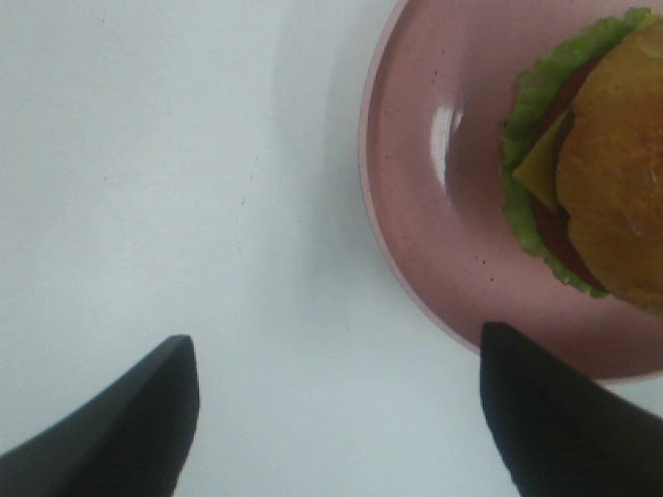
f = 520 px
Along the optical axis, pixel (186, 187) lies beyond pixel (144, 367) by 13 cm.
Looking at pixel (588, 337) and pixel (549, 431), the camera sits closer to pixel (549, 431).
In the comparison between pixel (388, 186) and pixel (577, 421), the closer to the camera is pixel (577, 421).
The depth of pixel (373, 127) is 22 cm.
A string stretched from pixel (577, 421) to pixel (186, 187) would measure 19 cm.
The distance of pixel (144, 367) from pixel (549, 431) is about 7 cm.
